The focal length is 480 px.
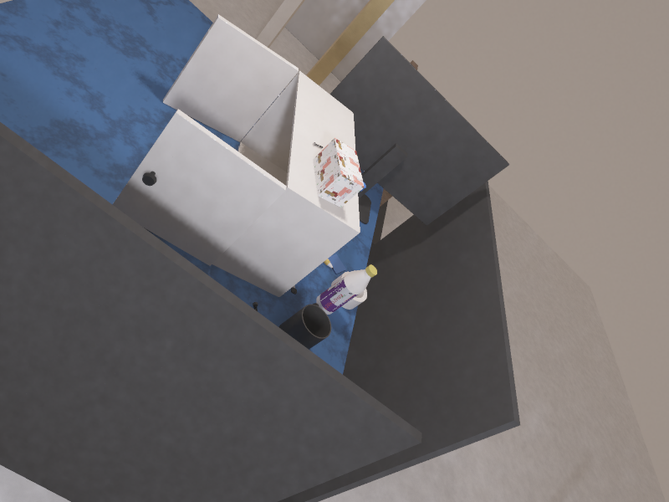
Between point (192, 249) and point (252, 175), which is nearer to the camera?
point (252, 175)

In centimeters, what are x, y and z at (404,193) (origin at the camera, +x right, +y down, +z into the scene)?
(25.3, -20.7, 174.4)

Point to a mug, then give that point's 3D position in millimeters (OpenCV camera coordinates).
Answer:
(312,322), at (-56, 180, 1213)

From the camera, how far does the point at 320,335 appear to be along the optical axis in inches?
46.81

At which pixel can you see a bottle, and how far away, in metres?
(345, 289), 1.275 metres

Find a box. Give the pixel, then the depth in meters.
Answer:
(338,173), 1.018 meters

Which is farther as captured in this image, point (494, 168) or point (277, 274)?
point (494, 168)

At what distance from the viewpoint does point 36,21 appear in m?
1.205

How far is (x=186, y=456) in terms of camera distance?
1081mm

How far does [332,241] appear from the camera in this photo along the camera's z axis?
3.621ft

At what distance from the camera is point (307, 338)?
1125 mm

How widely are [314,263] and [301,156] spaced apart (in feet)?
0.836

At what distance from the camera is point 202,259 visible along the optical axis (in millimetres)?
1135

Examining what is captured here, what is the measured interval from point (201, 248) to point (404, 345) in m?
0.737

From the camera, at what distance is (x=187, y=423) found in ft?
3.270

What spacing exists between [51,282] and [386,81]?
1103mm

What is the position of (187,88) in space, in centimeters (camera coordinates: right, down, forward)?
(-40.7, -45.1, 133.6)

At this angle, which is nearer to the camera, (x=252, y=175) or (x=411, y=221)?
(x=252, y=175)

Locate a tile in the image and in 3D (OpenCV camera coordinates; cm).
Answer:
(336, 263), at (0.7, 4.0, 150.0)

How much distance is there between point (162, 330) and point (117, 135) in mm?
597

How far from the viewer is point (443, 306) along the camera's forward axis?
149.4cm
